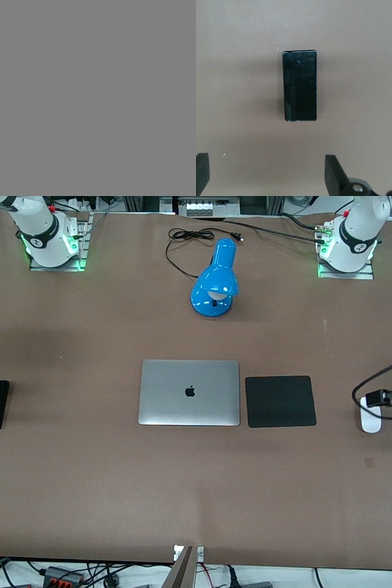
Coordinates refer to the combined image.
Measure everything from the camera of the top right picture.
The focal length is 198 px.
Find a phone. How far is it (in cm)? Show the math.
Position in the image: (299, 85)
Edges: (299, 51), (299, 121)
Size in the image = 121 - 51 = 70 px
True size ≈ 15.6 cm
Depth = focal length × true size / size in the image = 198 × 15.6 / 70 = 44.1 cm
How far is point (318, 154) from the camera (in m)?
0.48
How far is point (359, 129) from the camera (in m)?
0.46
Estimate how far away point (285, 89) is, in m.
0.43
